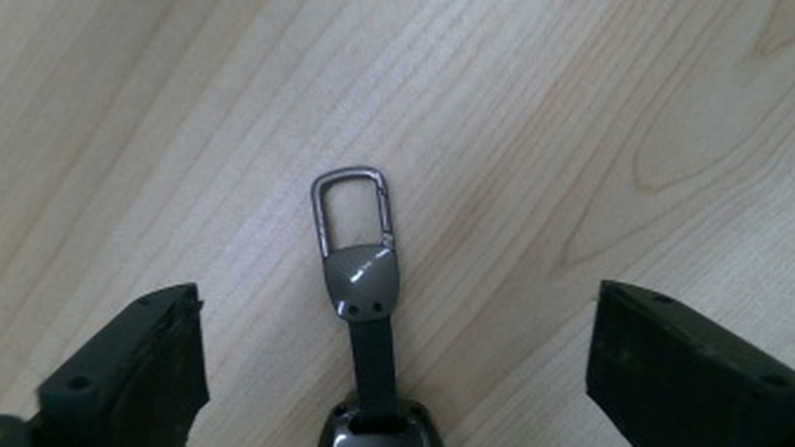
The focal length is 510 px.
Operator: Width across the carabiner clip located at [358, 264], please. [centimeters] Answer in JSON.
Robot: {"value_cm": 2.1}
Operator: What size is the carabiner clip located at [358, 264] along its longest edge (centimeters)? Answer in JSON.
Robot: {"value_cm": 4.4}
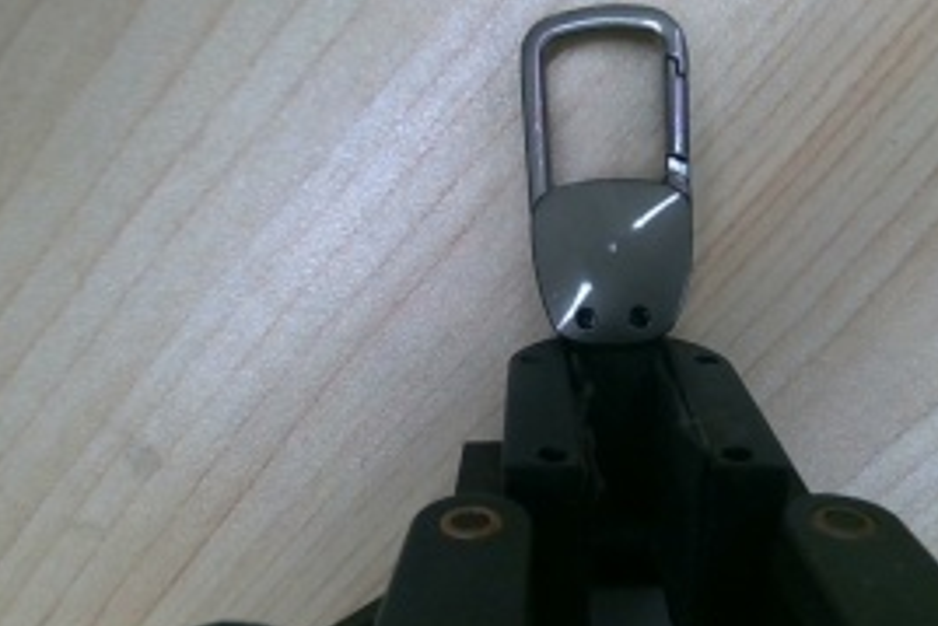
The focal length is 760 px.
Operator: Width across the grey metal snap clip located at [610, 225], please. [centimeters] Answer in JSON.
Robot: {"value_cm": 2.0}
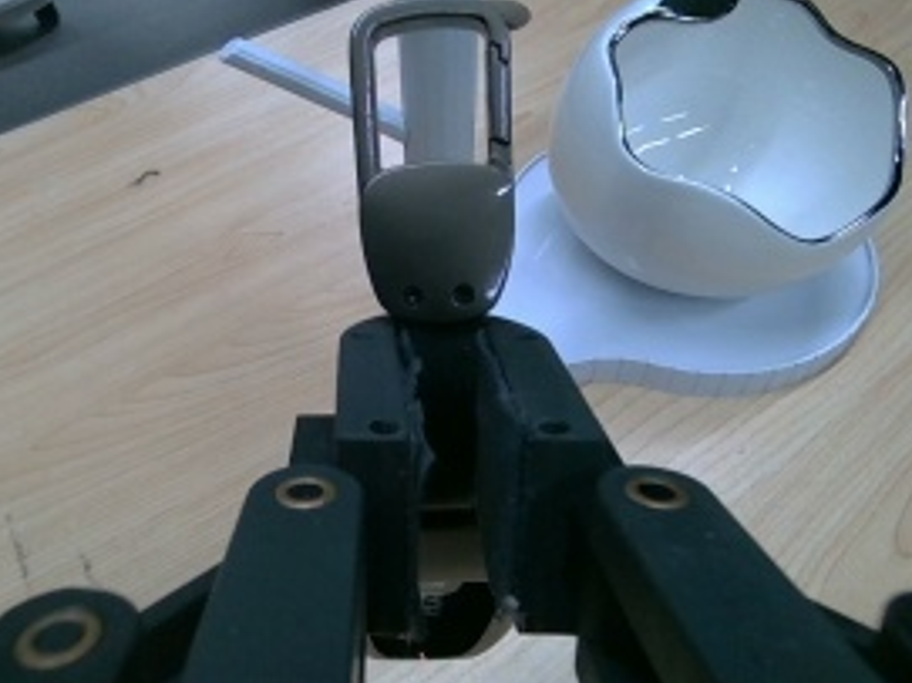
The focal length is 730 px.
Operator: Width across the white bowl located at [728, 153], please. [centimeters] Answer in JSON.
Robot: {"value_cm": 12.4}
